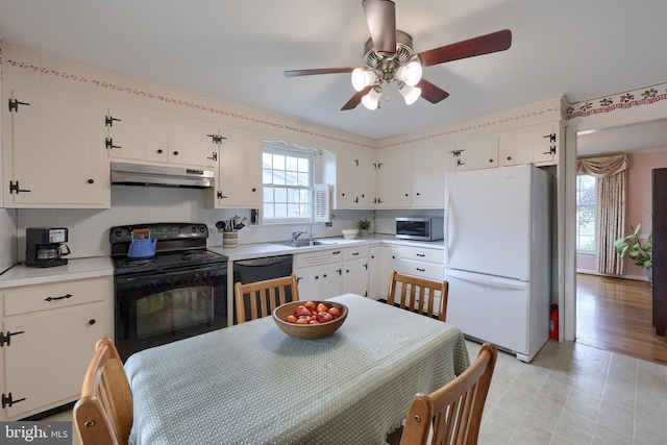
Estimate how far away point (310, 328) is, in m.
1.293
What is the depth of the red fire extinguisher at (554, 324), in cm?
293.4
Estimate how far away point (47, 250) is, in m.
1.962
